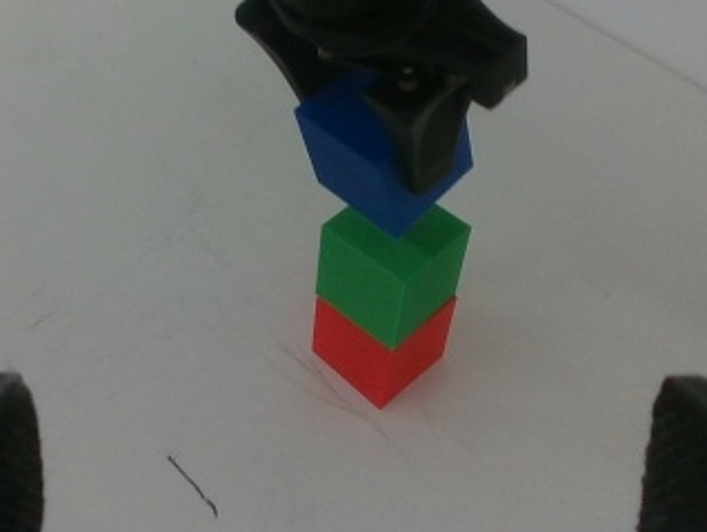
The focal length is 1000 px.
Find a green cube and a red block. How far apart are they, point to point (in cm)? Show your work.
Green cube: at (387, 277), depth ≈ 44.8 cm
Red block: at (376, 370), depth ≈ 49.6 cm
Gap across the image ≈ 5.1 cm
Depth gap = 49.6 − 44.8 = 4.8 cm
Total distance = √(gap across the image² + depth gap²) = √(5.1² + 4.8²) = 7.0 cm
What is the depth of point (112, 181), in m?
0.613
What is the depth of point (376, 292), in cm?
46.0
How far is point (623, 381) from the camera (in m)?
0.540
